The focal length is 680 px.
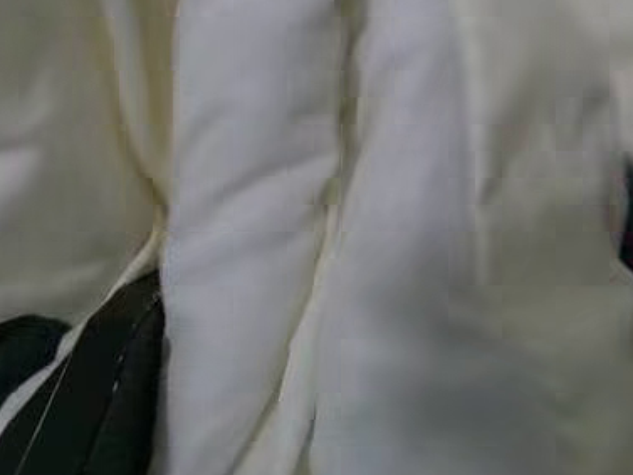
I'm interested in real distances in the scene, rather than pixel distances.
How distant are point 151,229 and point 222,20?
1.54 inches

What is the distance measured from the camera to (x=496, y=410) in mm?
67

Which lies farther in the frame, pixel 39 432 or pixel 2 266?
pixel 2 266

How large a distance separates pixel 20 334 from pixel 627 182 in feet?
0.304

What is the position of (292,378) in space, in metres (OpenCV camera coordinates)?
(-0.003, 0.016, 0.081)

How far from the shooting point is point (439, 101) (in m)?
0.072

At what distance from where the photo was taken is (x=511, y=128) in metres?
0.073

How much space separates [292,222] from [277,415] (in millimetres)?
23

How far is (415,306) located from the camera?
0.225ft

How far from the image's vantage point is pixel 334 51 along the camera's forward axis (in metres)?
0.080

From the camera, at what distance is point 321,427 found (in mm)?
73

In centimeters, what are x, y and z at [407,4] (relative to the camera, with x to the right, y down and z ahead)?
(1.0, -2.7, 7.6)

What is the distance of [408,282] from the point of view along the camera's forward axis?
2.72 inches

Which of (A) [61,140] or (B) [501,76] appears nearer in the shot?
(B) [501,76]

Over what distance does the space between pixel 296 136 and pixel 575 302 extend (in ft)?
0.121

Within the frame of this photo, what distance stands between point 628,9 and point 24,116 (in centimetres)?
9.3

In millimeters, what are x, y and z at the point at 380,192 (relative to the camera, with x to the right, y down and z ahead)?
(7, -5, 72)

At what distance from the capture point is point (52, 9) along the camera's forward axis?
96 mm

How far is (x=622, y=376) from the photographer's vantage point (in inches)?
2.89

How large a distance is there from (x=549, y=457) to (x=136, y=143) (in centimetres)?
7.0

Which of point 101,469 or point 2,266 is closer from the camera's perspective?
point 101,469
